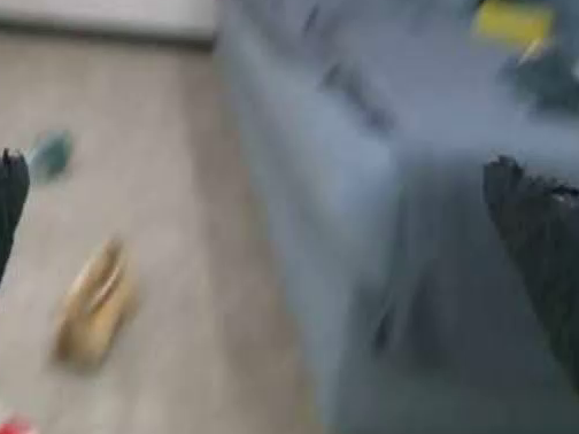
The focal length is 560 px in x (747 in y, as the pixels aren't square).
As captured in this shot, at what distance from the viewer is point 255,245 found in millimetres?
1013

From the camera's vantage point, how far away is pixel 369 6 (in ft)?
3.48

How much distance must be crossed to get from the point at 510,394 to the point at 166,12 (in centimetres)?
156.2

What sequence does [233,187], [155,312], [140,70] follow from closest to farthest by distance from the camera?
[155,312] → [233,187] → [140,70]

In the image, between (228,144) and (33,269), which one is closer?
(33,269)

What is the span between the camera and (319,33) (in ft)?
2.65

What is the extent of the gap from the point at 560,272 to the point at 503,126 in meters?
0.53

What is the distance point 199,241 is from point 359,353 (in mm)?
429

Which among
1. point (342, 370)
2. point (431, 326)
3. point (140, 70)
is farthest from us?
point (140, 70)

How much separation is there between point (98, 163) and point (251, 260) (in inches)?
16.04

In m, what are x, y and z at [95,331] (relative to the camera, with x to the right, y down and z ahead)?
(-0.253, 0.112, 0.710)

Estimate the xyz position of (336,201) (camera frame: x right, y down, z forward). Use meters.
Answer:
(0.048, -0.013, 0.615)

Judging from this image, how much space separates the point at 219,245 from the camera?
991mm

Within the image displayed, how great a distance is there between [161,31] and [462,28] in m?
1.19

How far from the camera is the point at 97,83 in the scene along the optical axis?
1.55 meters

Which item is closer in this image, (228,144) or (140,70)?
(228,144)

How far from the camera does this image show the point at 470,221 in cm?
53.6

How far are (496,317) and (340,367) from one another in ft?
0.57

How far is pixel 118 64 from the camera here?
1.72 meters

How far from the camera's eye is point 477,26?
105.6 centimetres

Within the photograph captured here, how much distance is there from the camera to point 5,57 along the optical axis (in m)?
1.58

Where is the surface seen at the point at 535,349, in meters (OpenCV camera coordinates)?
(0.246, 0.100, 0.611)
